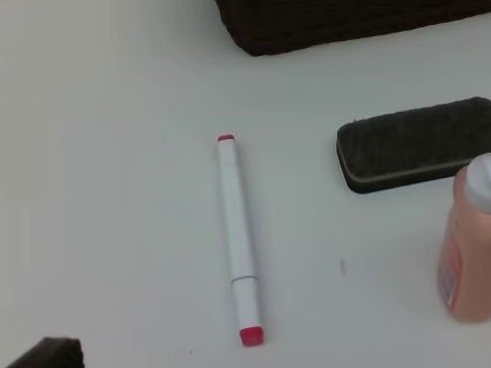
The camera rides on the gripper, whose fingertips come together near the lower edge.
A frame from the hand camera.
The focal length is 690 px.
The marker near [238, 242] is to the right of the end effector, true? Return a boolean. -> false
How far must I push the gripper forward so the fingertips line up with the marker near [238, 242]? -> Looking down the gripper's axis, the fingertips are behind the marker near [238, 242] by 265 millimetres.
